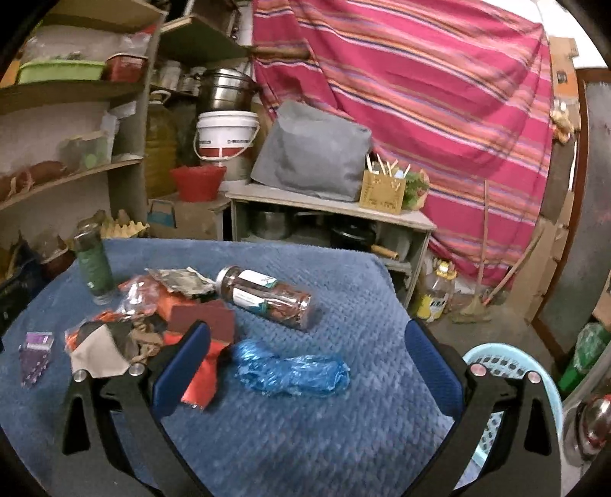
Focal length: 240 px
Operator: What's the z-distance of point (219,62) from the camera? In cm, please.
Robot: 93.8 centimetres.
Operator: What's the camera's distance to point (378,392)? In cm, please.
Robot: 22.5 centimetres.
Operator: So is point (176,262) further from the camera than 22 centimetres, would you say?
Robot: Yes.
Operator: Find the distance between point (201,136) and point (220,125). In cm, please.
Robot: 12.9 centimetres.
